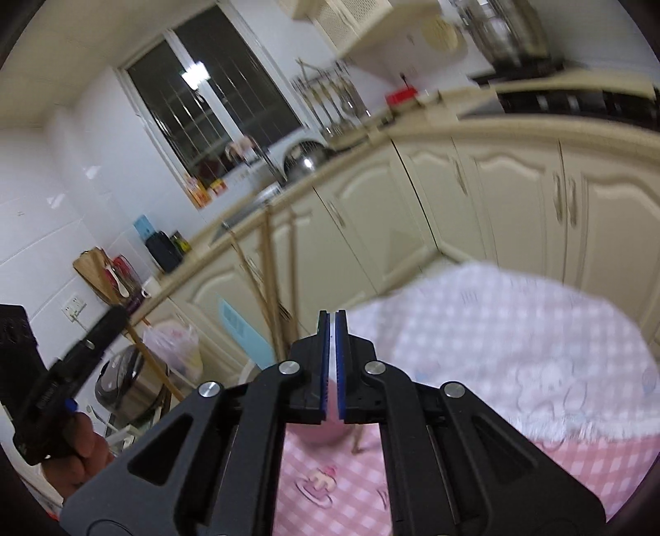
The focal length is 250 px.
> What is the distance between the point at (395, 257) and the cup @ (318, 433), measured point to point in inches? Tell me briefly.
45.9 in
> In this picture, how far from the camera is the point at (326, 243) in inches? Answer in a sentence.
The point at (326, 243) sits about 46.1 in away.
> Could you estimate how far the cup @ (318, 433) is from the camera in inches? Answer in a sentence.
That's 8.6 in.
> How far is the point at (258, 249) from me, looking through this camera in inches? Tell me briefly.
About 42.7 in.
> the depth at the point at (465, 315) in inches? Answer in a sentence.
The camera is 10.9 in from the point at (465, 315).
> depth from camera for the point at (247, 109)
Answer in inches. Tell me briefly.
Somewhere near 56.0 in.
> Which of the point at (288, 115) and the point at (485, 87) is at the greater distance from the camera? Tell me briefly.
The point at (288, 115), by depth.
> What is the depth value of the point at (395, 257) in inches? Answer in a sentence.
The point at (395, 257) sits about 51.9 in away.
